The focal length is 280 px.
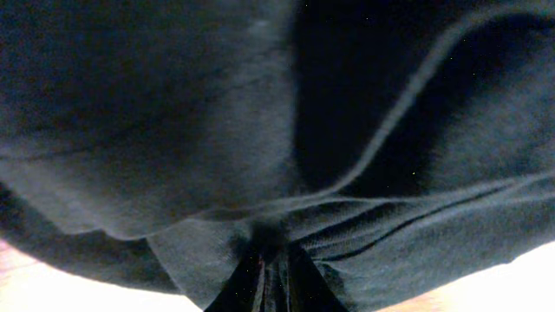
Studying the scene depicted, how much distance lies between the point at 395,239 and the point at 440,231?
1.9 centimetres

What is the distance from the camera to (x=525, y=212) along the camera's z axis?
0.350ft

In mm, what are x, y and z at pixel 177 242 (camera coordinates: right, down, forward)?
(-35, 29, 96)

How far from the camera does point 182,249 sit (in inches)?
3.85

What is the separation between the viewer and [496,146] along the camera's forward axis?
0.258ft

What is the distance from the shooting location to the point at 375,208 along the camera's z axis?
0.308ft

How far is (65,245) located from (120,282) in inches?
1.00

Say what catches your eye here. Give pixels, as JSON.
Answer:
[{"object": "cloth", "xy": [218, 113]}]

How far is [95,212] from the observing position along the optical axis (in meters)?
0.081

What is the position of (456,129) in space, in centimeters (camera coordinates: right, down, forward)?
(4.8, -0.7, 7.6)

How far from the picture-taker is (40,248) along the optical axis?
92 millimetres

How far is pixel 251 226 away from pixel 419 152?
0.057 m

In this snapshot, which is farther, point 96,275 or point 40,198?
point 96,275

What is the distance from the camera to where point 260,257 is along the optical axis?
0.085 m

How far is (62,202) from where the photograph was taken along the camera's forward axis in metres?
0.079

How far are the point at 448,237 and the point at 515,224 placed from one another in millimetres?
27

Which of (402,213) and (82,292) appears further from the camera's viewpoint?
(82,292)

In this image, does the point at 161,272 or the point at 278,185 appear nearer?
the point at 278,185
